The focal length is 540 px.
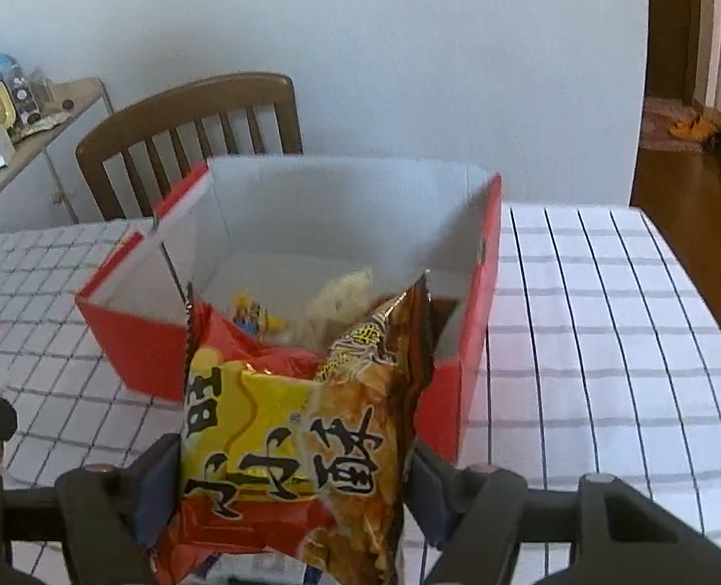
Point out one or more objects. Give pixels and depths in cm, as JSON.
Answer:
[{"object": "red-and-yellow snack bag", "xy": [297, 439], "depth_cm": 11.8}]

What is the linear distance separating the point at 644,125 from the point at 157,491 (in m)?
2.796

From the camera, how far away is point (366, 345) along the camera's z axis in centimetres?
13.4

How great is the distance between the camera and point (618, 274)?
46.5 centimetres

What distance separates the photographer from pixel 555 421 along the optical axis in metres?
0.357

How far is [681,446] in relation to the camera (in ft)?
1.061

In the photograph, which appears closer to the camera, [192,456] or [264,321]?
[192,456]

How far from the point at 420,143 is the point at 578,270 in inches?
32.00

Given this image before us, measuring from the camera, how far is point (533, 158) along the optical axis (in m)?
1.218

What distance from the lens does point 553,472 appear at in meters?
0.326

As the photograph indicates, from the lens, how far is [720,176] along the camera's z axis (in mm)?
2003

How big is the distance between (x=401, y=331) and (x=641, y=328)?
359mm

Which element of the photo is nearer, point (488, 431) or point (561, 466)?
point (561, 466)

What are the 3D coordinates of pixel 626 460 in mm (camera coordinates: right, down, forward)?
(186, 111, 324)

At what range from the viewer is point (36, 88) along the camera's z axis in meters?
1.050

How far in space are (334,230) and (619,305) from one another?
0.889 ft

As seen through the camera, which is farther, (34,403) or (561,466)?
(34,403)

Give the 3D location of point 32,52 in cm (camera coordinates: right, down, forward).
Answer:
(-78.5, -61.4, 105.0)
